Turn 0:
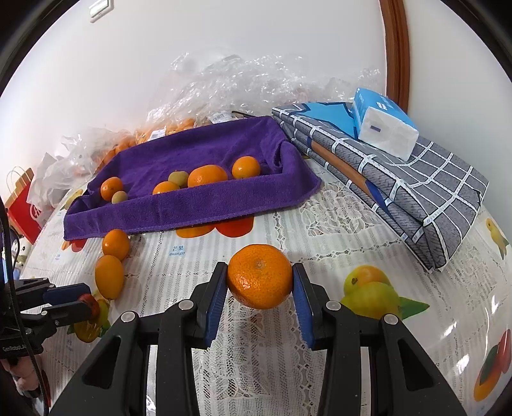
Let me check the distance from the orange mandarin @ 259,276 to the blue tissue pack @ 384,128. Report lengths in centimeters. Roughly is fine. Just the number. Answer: 25
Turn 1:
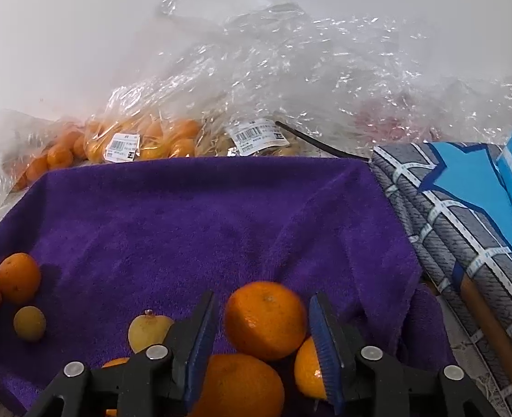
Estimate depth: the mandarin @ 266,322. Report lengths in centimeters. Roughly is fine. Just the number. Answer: 11
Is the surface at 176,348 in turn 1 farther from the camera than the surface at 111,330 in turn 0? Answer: Yes
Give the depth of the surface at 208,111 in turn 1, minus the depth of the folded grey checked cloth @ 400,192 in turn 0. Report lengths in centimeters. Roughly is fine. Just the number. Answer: 17
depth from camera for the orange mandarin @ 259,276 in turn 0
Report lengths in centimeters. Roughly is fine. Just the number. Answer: 10
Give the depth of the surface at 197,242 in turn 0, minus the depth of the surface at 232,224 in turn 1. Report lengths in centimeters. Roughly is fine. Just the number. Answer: -3
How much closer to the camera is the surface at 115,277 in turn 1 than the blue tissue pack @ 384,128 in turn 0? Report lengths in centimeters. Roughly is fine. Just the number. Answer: 3
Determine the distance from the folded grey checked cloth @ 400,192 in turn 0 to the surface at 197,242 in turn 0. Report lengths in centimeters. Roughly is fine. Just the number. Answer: 19
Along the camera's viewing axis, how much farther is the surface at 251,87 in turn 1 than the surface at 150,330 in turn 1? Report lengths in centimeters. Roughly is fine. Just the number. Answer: 18
